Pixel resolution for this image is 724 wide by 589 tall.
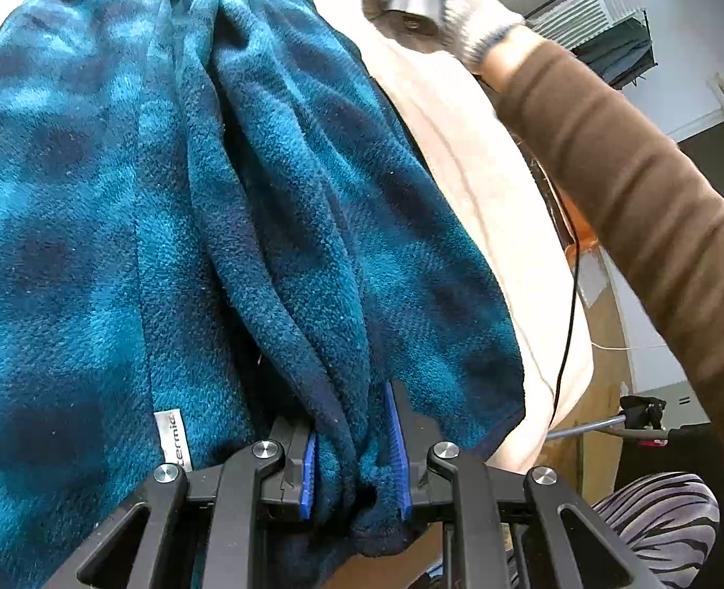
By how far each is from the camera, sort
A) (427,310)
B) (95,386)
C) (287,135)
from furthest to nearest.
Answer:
1. (427,310)
2. (287,135)
3. (95,386)

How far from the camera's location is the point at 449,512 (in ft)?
0.208

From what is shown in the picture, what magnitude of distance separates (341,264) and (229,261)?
0.033 meters

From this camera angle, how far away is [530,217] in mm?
382

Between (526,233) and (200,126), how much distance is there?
1.208 ft

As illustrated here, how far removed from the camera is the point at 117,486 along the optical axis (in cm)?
6.5

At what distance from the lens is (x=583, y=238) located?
1.437 meters

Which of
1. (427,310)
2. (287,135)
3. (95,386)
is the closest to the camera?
(95,386)

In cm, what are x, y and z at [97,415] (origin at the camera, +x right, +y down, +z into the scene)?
(-7.6, 3.4, 6.6)

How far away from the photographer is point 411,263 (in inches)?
5.22

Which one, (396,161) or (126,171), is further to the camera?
(396,161)

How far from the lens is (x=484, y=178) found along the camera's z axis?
0.325 meters

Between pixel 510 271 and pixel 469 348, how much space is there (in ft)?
0.650

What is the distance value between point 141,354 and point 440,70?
1.599 feet

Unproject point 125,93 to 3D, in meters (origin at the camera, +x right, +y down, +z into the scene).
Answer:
(-0.098, -0.086, 0.090)

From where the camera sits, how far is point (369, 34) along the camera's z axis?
290 millimetres

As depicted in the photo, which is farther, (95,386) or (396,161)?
(396,161)

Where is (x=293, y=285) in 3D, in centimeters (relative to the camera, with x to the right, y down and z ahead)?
(-2.0, -0.3, 9.4)

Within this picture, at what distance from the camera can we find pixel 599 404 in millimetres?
1551

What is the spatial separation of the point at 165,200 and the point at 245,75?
58 millimetres

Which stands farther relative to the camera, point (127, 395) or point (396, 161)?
point (396, 161)

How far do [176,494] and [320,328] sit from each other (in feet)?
0.197

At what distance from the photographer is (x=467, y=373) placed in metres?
0.134
